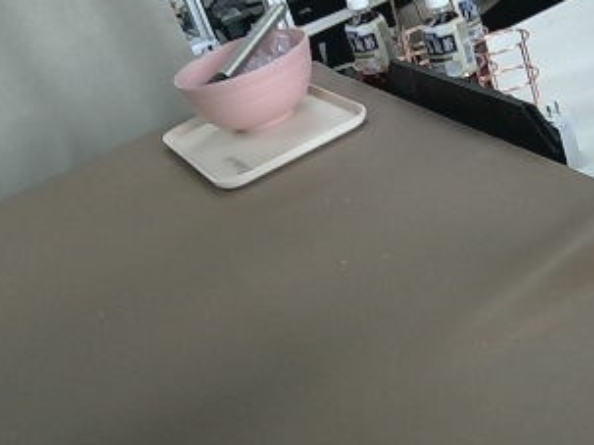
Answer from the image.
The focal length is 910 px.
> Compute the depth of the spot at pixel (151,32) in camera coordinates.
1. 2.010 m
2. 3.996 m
1.
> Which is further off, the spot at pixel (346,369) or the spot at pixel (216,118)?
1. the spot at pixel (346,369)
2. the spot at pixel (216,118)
2.
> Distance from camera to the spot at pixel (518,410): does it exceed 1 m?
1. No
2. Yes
1.
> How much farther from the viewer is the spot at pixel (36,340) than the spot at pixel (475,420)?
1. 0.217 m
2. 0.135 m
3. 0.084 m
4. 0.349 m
4.
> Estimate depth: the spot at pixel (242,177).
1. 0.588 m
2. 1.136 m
2.
